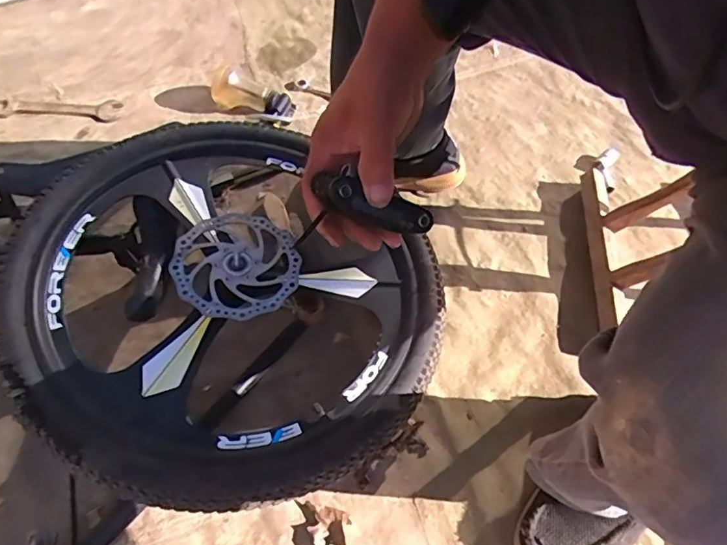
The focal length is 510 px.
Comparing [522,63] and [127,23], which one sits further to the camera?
[127,23]

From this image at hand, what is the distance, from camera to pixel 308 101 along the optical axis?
3.260 ft

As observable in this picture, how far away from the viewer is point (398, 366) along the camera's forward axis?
633 millimetres

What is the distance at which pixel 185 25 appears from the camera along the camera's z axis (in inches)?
44.47

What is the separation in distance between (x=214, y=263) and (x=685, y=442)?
528mm

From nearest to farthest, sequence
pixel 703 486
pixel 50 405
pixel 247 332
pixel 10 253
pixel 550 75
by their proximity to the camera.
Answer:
pixel 703 486, pixel 50 405, pixel 10 253, pixel 247 332, pixel 550 75

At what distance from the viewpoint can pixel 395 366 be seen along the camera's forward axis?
0.631m

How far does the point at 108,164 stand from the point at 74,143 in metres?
0.407

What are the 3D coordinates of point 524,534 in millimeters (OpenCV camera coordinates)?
(177, 290, 554)

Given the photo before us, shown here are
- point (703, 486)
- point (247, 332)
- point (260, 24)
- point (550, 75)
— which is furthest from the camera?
point (260, 24)

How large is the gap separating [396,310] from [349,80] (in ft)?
1.181

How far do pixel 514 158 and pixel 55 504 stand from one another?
851mm

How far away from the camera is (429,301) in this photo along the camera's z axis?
671 millimetres

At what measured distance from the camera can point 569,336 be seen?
2.341 feet

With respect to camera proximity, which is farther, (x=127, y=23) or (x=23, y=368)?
(x=127, y=23)

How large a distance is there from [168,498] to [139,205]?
403mm

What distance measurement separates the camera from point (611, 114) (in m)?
0.937

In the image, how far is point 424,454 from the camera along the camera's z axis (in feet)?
2.079

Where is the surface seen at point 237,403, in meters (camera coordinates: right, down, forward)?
(-0.169, 0.176, 0.684)

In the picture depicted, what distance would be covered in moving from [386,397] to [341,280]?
0.171 m

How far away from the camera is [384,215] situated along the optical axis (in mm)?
373

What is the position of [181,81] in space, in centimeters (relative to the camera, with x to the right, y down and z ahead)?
(-37.3, -39.2, 107.0)

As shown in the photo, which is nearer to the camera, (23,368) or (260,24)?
(23,368)
